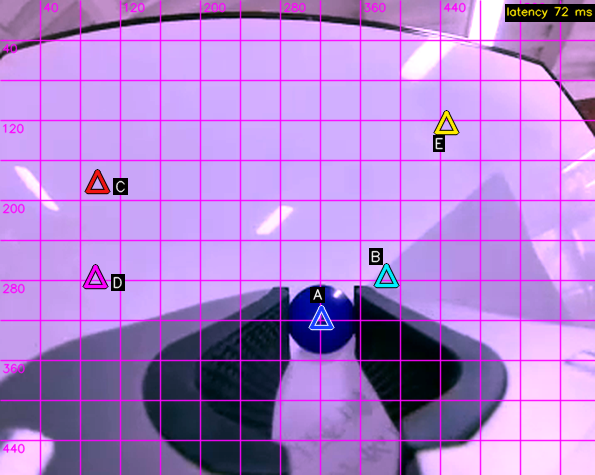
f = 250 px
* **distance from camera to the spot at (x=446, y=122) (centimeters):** 24.2
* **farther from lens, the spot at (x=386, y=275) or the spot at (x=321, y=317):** spot at (x=386, y=275)
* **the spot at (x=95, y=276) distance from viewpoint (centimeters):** 17.2
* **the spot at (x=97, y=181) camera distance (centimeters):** 19.4
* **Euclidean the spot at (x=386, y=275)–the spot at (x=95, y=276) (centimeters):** 22.1
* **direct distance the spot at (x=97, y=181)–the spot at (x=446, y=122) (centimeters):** 37.3
